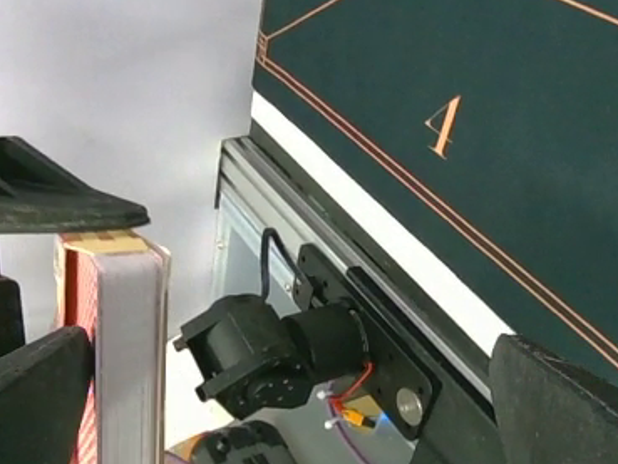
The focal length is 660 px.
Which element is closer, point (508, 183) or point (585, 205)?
point (585, 205)

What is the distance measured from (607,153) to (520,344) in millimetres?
250

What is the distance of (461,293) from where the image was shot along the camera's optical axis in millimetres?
459

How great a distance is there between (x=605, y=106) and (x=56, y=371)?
31.1 cm

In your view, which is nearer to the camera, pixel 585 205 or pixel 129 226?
pixel 129 226

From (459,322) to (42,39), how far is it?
435 mm

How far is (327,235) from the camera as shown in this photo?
1.985 feet

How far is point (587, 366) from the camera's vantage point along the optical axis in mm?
377

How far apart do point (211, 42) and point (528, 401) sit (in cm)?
60.7

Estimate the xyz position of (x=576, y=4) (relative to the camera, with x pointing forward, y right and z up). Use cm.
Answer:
(34.9, 14.0, 11.9)

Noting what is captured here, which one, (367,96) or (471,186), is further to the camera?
(367,96)

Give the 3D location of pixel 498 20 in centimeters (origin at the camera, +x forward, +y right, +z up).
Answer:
(39.5, 11.2, 12.5)

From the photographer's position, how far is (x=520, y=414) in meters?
0.128

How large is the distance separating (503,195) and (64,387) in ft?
1.094

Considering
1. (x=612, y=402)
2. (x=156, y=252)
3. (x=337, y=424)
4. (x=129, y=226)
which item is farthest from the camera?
(x=337, y=424)

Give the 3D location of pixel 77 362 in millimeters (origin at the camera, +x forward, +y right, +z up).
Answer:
(137, -49, -28)

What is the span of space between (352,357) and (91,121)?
35.0 centimetres

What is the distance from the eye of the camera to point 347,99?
0.539 m

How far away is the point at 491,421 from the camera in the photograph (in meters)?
0.455

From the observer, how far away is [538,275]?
15.65 inches

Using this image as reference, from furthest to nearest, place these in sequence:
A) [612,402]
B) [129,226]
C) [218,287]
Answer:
[218,287] > [129,226] > [612,402]

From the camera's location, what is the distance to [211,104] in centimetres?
71.3

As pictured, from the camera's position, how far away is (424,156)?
1.542ft
